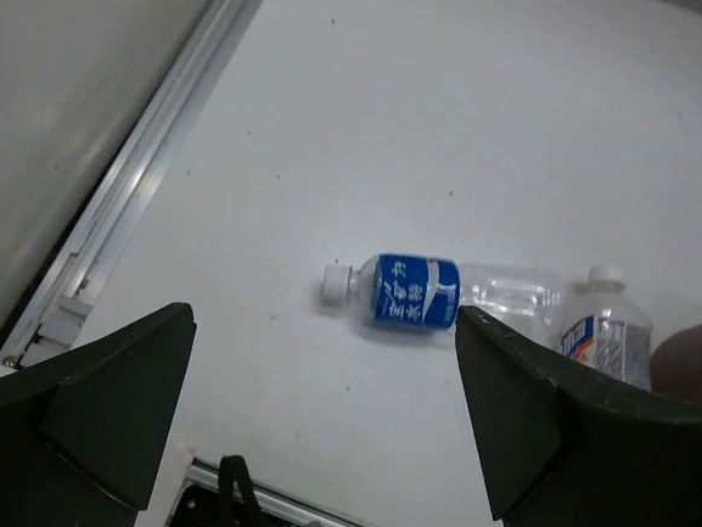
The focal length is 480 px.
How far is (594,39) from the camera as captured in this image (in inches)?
23.00

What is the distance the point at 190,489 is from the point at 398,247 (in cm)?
28.4

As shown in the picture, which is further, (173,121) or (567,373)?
(173,121)

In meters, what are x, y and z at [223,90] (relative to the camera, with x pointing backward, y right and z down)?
(-0.509, -0.138, -0.186)

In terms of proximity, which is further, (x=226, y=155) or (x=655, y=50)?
(x=655, y=50)

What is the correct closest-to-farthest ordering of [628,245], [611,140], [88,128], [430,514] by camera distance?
[430,514] < [88,128] < [628,245] < [611,140]

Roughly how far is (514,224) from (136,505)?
1.487 feet

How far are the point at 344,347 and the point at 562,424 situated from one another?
0.37 metres

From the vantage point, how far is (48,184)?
1.463 ft

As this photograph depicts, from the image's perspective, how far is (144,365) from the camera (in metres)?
0.11

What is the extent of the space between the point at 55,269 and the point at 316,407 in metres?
0.30

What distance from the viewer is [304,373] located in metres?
0.43

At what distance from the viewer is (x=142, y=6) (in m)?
0.47

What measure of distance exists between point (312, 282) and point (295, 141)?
0.504 ft

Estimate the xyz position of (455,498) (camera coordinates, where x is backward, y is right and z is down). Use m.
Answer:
(-0.410, 0.090, 0.201)

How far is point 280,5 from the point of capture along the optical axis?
1.812ft

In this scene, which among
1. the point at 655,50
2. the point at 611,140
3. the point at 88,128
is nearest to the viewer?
the point at 88,128

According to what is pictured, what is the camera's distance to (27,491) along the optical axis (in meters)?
0.07

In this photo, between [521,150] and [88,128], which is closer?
[88,128]

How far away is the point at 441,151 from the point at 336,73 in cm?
14.6

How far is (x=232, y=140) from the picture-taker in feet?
1.61

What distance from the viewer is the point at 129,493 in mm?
106

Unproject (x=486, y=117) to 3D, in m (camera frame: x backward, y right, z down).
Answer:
(-0.532, 0.150, -0.162)
